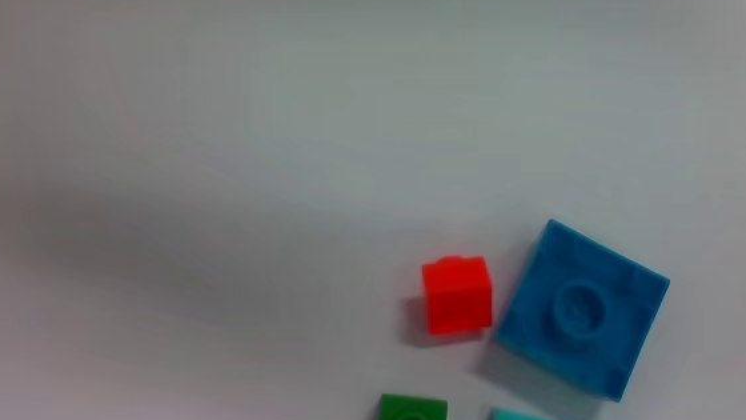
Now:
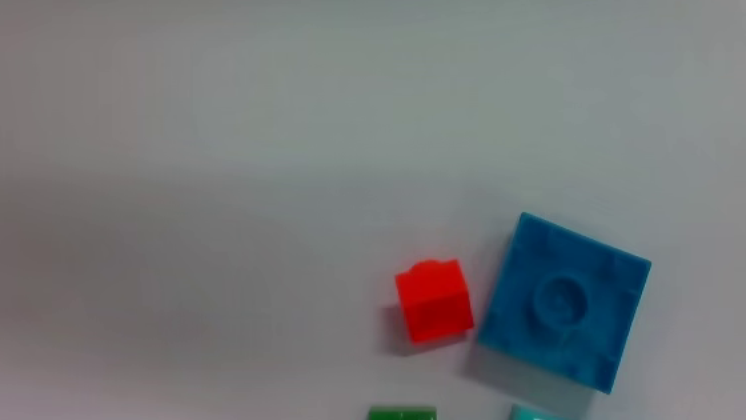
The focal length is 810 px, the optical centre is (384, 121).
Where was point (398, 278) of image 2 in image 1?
[425, 267]
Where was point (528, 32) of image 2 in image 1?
[567, 53]
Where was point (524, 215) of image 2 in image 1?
[551, 222]
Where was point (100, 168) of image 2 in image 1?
[146, 136]
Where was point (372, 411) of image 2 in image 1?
[383, 397]
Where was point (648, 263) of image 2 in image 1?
[666, 280]
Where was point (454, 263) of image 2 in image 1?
[480, 259]
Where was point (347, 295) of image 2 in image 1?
[370, 282]
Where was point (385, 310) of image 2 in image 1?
[407, 302]
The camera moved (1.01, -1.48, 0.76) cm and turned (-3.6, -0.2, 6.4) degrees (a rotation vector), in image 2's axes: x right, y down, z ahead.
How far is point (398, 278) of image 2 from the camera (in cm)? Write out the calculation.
Match in image 1: (425, 267)
Lens distortion: small
Without the rotation = (425, 267) rotated by (3.6, 0.2, -6.4) degrees = (441, 210)
Shift in y = 210 - 278 = -68 px
Pixels from centre = 210 - 121 = 89 px
Depth = (focal length × move down - pixels from centre × move ahead) / shift = (810 × (-1.48) - 89 × 0.76) / (-68) = (-1198.8 - 67.64) / (-68) = -1266.44 / (-68) = 18.6 cm
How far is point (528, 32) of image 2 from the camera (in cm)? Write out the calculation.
Match in image 1: (567, 53)
Lens distortion: small
Without the rotation = (567, 53) rotated by (3.6, 0.2, -6.4) degrees = (560, -19)
Shift in y = -19 - 32 = -51 px
Pixels from centre = -19 - 121 = -140 px
Depth = (focal length × move down - pixels from centre × move ahead) / shift = (810 × (-1.48) - (-140) × 0.76) / (-51) = (-1198.8 - (-106.4)) / (-51) = -1092.4 / (-51) = 21.4 cm
